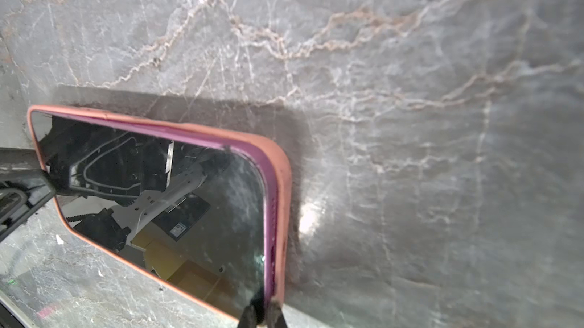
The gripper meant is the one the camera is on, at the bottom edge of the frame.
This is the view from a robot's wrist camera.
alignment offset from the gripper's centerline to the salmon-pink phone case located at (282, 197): Right 0.8 cm, up 4.5 cm.
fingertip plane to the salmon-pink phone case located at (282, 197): 1.0 cm.
